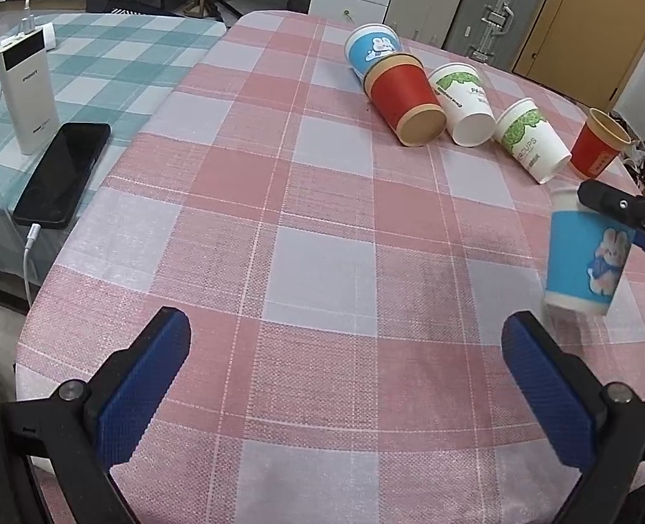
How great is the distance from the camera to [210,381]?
7.72 inches

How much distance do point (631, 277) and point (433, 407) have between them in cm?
30.7

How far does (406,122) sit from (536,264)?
0.597ft

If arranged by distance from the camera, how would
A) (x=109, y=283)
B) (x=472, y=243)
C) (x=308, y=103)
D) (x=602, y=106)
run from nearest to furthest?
(x=109, y=283), (x=472, y=243), (x=308, y=103), (x=602, y=106)

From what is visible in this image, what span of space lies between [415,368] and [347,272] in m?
0.080

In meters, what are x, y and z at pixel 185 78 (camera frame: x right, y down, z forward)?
(-0.157, -0.199, 0.362)

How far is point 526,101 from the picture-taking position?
1.163 feet

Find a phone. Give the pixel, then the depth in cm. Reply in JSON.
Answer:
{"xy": [62, 171], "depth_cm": 34.5}

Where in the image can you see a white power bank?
(25, 92)

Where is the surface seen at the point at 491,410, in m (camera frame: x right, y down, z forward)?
(0.107, 0.101, 0.213)

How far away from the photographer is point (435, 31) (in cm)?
140.5

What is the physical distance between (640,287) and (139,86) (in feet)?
2.395

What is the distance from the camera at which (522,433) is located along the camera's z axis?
0.205 m

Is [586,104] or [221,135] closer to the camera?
[221,135]

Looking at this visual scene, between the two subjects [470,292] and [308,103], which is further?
[308,103]

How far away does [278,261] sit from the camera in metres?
0.252

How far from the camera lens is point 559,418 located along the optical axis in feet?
0.243

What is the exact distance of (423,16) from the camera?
1358 mm

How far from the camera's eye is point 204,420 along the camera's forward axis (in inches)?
7.18
